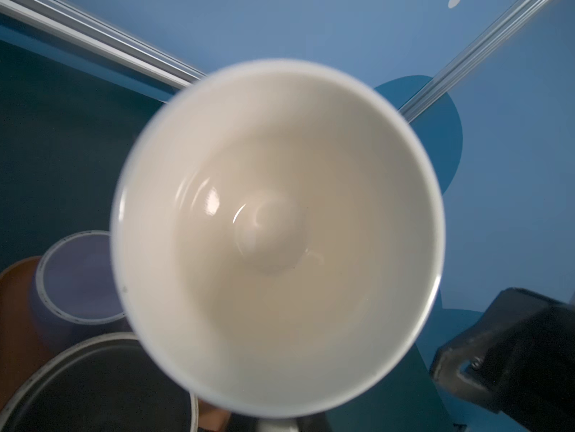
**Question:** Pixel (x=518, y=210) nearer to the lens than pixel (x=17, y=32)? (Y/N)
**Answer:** N

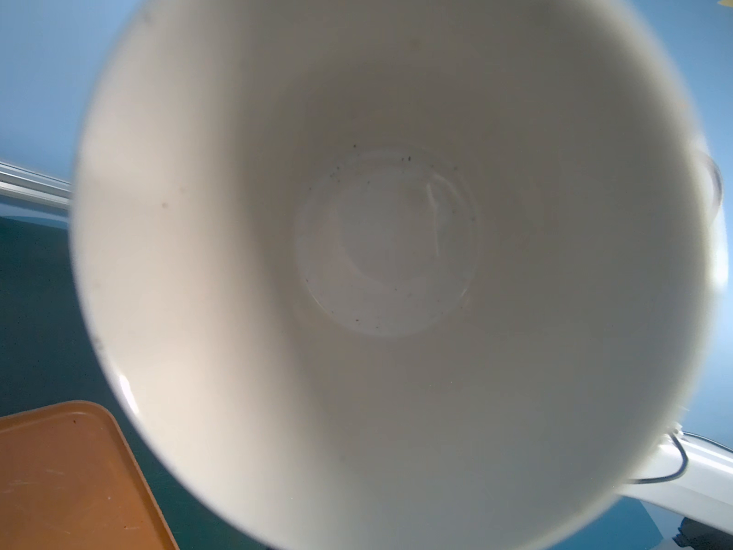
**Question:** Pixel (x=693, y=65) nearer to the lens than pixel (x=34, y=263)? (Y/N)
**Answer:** N

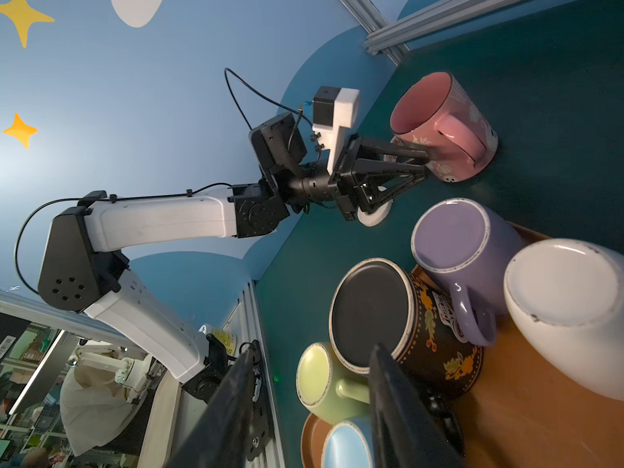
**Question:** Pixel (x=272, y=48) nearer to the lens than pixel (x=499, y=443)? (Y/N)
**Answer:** N

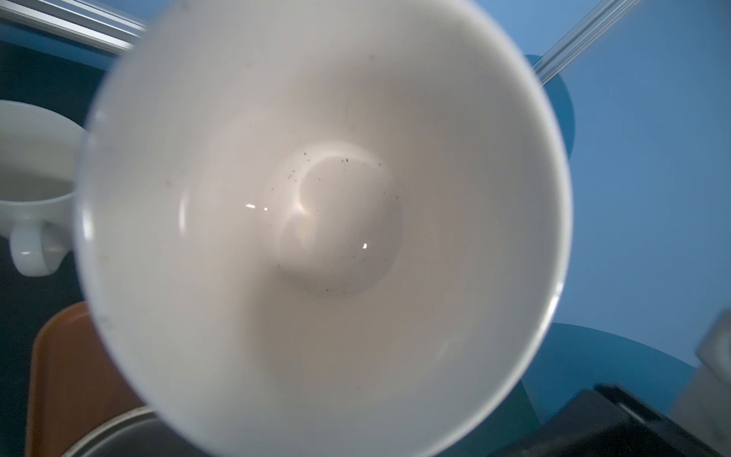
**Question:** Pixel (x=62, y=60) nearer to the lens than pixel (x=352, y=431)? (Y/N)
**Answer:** N

